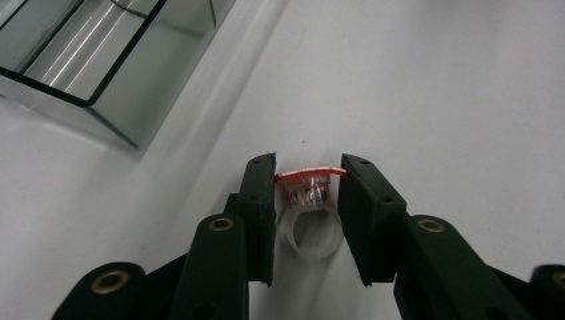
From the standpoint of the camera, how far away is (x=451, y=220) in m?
0.11

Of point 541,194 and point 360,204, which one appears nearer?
point 360,204

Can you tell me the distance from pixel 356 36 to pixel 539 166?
98mm

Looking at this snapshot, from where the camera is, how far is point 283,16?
142mm

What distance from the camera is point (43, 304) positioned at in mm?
101

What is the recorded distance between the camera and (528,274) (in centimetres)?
10.9

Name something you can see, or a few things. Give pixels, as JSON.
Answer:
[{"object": "small toy ring", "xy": [307, 212]}]

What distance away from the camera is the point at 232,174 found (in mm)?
117

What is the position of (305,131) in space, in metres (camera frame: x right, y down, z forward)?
(0.010, -0.012, 0.124)

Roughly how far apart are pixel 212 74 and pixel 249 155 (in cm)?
4.3

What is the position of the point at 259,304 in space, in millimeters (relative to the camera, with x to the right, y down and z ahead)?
(-8, 52, 103)

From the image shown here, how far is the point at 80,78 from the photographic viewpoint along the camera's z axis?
0.415ft

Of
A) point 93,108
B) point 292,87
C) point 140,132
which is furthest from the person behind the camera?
point 292,87

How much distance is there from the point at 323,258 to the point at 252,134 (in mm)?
57

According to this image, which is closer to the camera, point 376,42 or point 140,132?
point 140,132

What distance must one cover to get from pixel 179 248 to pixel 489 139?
13.7 centimetres

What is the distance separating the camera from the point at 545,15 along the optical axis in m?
0.15

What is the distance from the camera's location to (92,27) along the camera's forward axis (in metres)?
0.13
